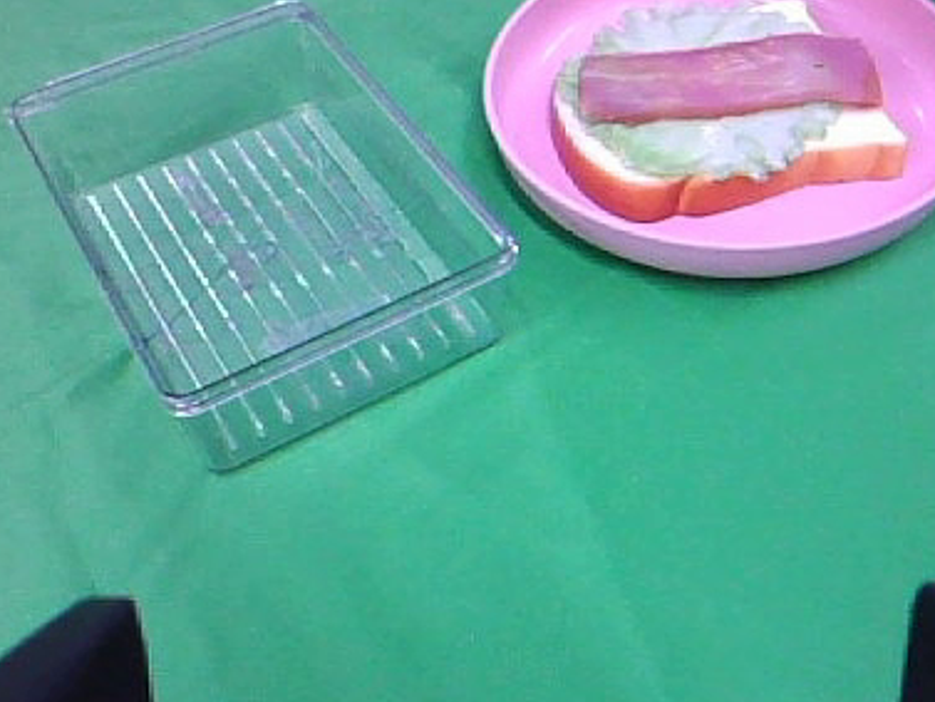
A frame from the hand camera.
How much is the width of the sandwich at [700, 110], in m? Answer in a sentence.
I'd say 0.140m.
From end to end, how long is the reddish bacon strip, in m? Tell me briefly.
About 0.125m.
